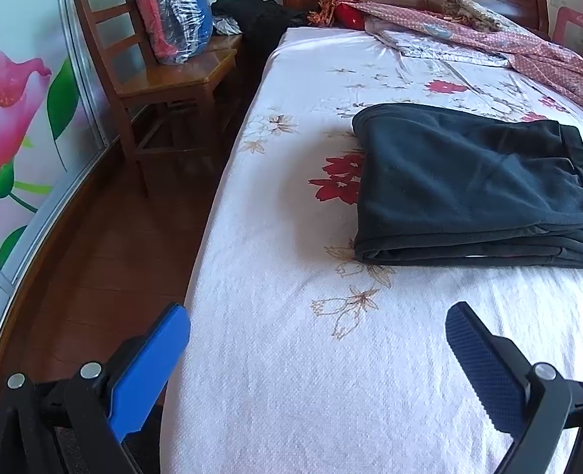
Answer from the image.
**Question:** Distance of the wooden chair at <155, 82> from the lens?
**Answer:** about 82.9 cm

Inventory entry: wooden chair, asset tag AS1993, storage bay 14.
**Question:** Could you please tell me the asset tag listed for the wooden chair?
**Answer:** The asset tag listed for the wooden chair is AS1993.

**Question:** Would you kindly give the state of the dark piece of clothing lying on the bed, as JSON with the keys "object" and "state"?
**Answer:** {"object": "dark piece of clothing", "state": "folded"}

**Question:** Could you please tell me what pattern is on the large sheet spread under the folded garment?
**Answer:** It has a pattern of flowers and leaves, some dark red and some outlined in brown.

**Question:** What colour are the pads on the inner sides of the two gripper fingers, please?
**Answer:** The pads are blue.

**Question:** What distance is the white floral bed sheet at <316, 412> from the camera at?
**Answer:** about 17.7 cm

